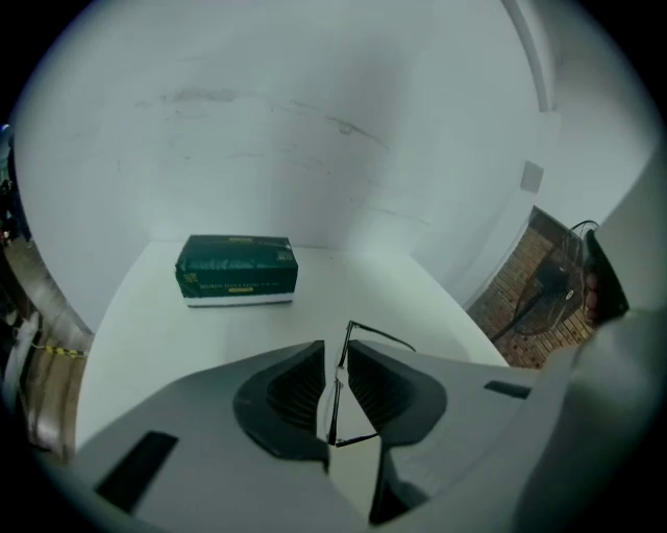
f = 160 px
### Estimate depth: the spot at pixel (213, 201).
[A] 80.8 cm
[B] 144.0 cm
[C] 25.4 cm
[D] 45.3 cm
C

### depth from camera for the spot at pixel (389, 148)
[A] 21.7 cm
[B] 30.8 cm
B

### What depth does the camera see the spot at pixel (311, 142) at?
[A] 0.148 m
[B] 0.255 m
B

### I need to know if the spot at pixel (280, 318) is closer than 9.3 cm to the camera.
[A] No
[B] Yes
A

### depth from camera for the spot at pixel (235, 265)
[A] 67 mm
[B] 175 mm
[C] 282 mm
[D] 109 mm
B

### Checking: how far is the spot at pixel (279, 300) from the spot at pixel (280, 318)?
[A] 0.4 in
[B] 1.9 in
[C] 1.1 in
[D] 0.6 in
C

